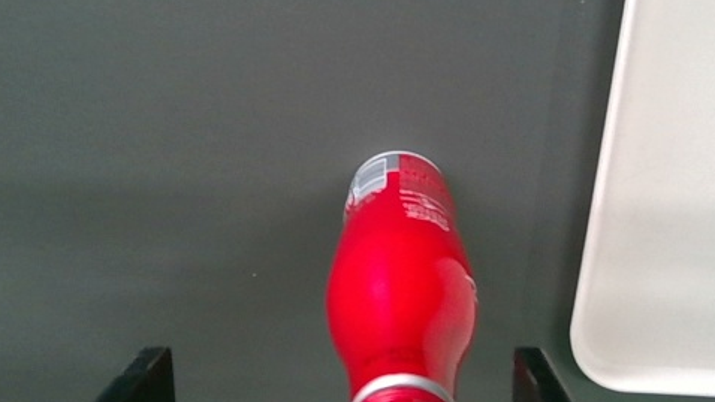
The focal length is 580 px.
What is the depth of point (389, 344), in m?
0.156
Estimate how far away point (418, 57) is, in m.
0.279
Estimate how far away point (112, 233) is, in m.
0.304
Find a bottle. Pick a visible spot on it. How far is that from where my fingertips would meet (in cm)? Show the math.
Where the fingertips would meet: pixel (337, 358), depth ≈ 15.5 cm
Bottle: pixel (401, 290), depth ≈ 17.1 cm
Forward = object depth - fingertip depth = 17.1 - 15.5 = 1.6 cm
Right of the fingertips ≈ 1.8 cm
Down from the fingertips ≈ -1.5 cm
Total distance = √(forward² + right² + down²) = √(1.6² + 1.8² + (-1.5)²) = 2.8 cm
